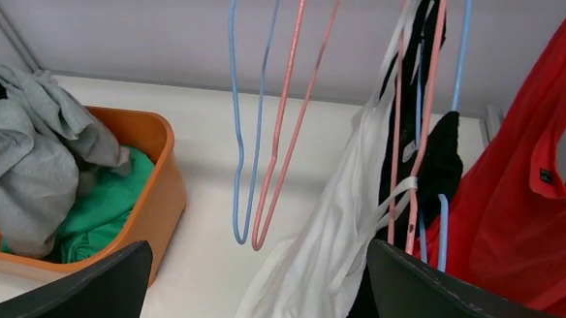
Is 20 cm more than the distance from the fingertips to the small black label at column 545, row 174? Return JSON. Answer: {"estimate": false}
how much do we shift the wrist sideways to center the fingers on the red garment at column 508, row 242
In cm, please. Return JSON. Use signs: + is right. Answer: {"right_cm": 27.6}
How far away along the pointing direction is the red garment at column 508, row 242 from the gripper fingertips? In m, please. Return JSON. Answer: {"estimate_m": 0.152}
